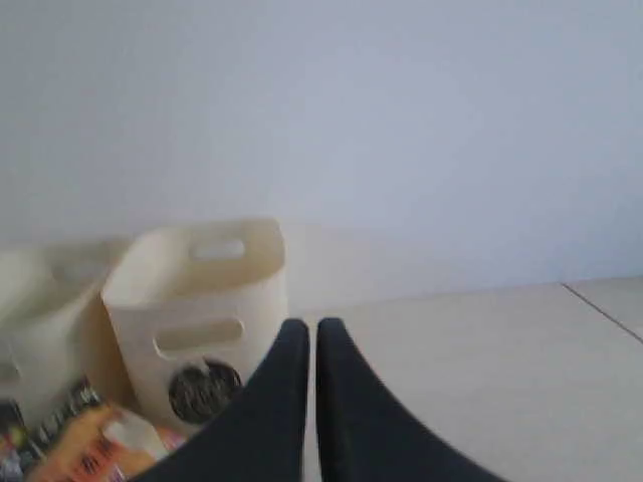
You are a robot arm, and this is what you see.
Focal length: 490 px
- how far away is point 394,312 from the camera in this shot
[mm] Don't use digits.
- six hundred eighty-seven millimetres
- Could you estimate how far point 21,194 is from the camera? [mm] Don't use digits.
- six hundred fifty-one millimetres
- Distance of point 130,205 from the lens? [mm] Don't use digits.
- six hundred sixty-one millimetres
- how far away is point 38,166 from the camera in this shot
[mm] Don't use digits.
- six hundred forty-one millimetres
